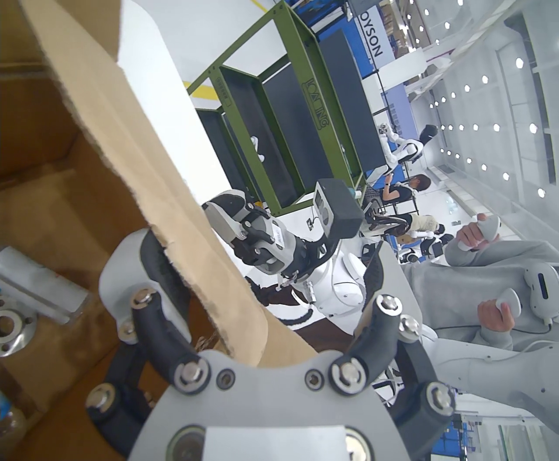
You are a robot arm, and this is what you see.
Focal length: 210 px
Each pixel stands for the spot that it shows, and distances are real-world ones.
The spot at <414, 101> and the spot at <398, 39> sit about 1.73 m from each other.
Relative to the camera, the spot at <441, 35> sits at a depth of 3.69 m.
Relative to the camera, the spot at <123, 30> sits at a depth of 0.34 m.
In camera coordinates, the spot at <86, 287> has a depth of 0.23 m.
